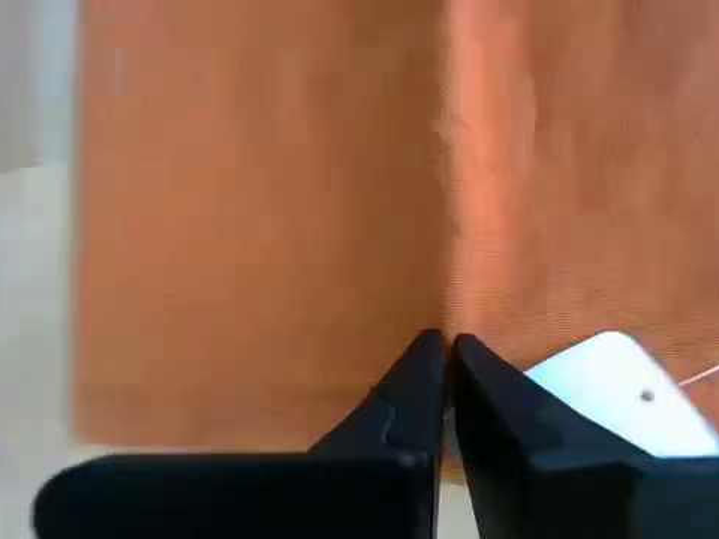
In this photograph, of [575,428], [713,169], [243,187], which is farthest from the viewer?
[243,187]

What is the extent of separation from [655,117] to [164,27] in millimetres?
142

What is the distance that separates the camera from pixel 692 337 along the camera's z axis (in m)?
0.12

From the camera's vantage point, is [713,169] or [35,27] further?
[35,27]

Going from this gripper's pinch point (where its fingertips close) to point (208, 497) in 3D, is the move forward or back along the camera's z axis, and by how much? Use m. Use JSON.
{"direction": "back", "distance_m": 0.071}

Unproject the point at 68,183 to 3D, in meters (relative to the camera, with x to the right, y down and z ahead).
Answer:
(-0.089, -0.027, 0.158)

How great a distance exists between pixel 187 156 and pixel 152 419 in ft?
0.26

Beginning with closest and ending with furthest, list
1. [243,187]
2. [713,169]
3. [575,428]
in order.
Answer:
[575,428], [713,169], [243,187]

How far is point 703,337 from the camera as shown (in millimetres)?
114

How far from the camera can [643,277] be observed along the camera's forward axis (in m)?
0.12

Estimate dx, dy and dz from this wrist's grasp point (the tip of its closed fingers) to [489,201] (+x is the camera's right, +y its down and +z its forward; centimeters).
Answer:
(1.4, -3.7, 1.9)

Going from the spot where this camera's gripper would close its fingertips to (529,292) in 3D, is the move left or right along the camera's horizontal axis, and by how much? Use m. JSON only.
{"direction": "right", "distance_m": 0.025}

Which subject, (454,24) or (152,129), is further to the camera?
(152,129)

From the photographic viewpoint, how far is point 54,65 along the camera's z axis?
160mm

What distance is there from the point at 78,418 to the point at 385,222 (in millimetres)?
110

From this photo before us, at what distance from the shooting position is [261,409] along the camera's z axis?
0.454ft

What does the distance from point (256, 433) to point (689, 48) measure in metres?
0.15

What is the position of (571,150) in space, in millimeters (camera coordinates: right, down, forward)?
(56, -32, 124)

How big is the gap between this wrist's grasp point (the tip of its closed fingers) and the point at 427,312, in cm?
2.3

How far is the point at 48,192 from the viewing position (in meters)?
0.16

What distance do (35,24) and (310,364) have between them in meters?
0.14

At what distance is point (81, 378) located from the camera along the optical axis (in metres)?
0.15

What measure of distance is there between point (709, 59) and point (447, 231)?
0.260 ft

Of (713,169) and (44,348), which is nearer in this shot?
(713,169)

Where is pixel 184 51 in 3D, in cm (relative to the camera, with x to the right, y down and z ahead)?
(-5.1, -6.5, 14.8)

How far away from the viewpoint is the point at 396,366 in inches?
3.39

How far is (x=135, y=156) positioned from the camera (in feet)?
0.50
